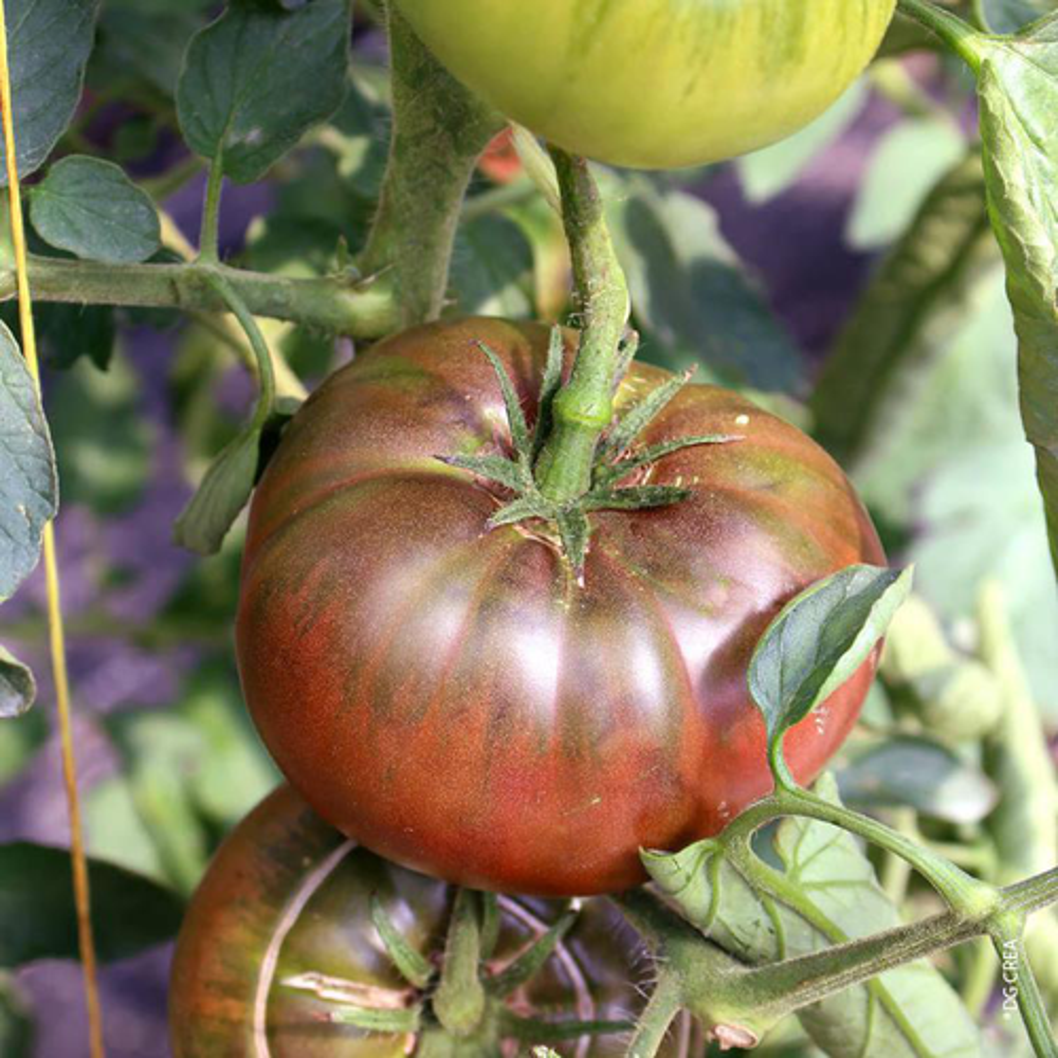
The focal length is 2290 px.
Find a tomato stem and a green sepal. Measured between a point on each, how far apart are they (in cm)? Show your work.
Tomato stem: pixel (595, 339), depth: about 35.4 cm
Green sepal: pixel (511, 407), depth: about 35.8 cm
Offset in the image plane: about 1.7 cm
Depth offset = 35.8 - 35.4 = 0.4 cm
Straight-line distance = sqrt(offset in the image plane^2 + depth offset^2) = sqrt(1.7^2 + 0.4^2) = 1.7 cm
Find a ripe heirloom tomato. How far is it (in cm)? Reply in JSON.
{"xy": [511, 637], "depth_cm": 34.6}
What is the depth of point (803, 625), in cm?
34.8
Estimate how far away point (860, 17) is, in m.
0.32
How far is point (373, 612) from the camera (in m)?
0.35
